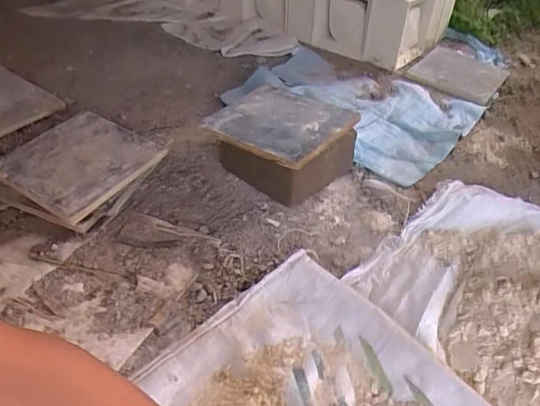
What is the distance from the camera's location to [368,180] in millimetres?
907

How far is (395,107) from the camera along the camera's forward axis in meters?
1.155

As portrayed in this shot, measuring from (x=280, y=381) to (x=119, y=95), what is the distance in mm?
980

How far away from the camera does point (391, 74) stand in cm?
132.4

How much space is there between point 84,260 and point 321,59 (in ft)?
2.978

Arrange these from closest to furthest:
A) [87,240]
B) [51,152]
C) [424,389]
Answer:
[424,389] → [87,240] → [51,152]

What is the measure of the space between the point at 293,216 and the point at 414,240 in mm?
222

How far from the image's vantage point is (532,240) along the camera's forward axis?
76.4cm

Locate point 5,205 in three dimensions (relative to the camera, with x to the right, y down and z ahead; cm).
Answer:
(-49.5, 0.5, 84.7)

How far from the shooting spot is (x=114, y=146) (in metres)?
0.911

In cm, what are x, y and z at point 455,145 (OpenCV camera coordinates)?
(44.1, -13.7, 103.1)

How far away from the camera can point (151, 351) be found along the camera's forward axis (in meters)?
0.622

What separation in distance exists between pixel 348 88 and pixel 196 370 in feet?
2.910

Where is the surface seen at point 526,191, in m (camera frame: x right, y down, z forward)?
(0.558, -0.026, 0.938)

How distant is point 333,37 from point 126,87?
65.3 cm

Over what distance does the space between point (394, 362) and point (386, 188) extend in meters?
0.396

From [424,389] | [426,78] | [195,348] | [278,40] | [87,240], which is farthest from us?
[278,40]

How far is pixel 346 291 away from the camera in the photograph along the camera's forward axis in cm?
66.1

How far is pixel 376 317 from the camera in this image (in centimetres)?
62.1

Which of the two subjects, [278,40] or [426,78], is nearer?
[426,78]

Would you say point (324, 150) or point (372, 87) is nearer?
point (324, 150)

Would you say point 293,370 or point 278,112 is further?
point 278,112

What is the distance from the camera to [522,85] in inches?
52.12
